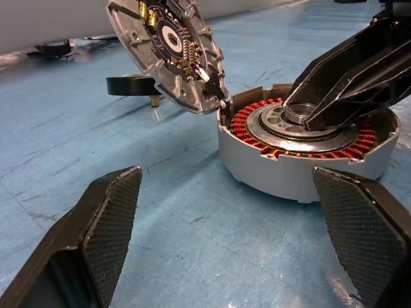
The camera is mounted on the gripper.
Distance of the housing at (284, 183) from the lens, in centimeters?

11.7 centimeters

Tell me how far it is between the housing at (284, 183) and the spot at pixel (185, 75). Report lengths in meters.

0.078 meters

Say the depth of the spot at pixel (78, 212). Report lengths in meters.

0.068 meters

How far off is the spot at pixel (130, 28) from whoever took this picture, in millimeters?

111 millimeters

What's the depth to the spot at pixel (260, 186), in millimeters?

126 millimeters

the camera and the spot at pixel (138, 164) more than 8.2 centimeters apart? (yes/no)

Yes

